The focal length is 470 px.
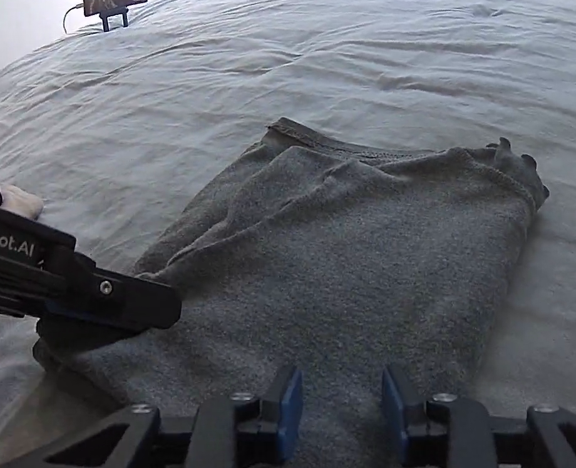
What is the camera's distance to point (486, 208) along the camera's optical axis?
23.1 cm

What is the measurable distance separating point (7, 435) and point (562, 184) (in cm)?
35.8

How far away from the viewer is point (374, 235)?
0.749 ft

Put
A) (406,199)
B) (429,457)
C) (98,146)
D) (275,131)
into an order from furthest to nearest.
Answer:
1. (98,146)
2. (275,131)
3. (406,199)
4. (429,457)

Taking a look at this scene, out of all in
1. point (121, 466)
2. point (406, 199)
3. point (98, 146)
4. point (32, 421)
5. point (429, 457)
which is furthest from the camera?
point (98, 146)

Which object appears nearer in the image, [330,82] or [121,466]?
[121,466]

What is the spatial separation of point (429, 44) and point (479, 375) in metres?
0.468

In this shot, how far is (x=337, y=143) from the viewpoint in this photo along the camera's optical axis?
322mm

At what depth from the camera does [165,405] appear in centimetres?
15.8

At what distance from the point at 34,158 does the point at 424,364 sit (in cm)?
43.9

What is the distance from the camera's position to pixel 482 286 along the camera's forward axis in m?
0.191

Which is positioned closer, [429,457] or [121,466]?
[121,466]

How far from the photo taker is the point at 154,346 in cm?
19.3

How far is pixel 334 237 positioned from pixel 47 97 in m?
0.602

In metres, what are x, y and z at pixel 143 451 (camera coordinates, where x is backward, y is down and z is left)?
(-0.074, 0.038, 0.027)

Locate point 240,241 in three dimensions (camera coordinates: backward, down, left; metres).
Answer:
(-0.229, 0.003, 0.024)

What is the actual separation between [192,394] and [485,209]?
172 mm

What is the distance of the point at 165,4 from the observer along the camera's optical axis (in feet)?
3.806

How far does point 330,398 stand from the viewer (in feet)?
0.503

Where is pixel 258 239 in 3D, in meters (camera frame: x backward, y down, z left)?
(-0.231, 0.003, 0.014)

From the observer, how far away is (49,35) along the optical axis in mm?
1704

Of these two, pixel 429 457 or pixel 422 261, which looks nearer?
pixel 429 457

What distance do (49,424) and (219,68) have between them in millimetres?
467
